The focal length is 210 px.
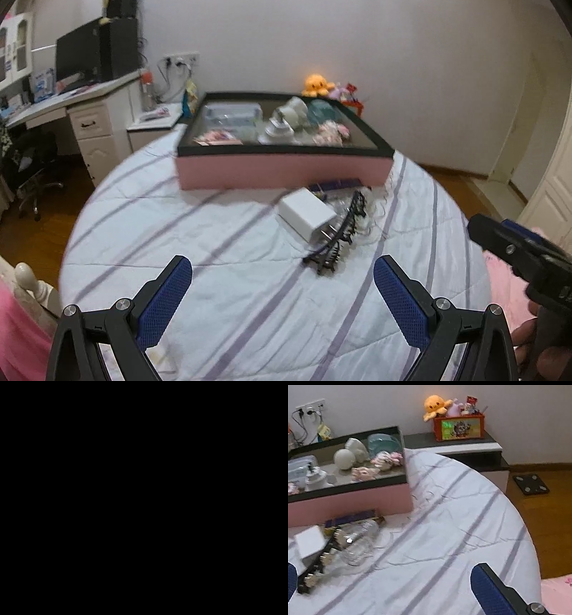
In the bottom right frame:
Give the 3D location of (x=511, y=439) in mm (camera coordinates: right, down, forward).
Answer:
(683, -484, 1555)

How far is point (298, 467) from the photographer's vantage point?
1.094 ft

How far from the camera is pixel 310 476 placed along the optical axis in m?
0.288

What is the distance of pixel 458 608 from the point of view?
0.173 metres

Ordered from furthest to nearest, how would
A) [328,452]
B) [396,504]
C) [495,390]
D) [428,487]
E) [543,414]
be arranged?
[543,414] → [495,390] → [328,452] → [428,487] → [396,504]

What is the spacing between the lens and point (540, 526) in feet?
3.951

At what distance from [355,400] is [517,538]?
140.2 cm

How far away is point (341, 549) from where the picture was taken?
0.226m

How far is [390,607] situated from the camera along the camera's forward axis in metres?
0.177

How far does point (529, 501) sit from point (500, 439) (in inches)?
20.81

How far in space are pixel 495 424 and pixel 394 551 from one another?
4.932 ft

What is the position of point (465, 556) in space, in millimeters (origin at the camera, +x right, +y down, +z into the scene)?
(41, 61, 223)

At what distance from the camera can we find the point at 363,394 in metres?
1.246

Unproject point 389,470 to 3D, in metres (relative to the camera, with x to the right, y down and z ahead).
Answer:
(-0.075, -0.056, 0.386)

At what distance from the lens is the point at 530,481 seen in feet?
5.193

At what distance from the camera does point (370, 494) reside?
0.876ft

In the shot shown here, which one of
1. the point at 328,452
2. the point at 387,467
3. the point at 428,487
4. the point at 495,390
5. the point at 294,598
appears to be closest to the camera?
the point at 294,598

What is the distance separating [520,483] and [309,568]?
63.95 inches

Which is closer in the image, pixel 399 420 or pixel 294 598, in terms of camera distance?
pixel 294 598

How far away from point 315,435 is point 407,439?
0.705 m

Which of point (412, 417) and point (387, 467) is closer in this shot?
point (387, 467)

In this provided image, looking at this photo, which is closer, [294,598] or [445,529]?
[294,598]

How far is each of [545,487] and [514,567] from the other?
156.8cm
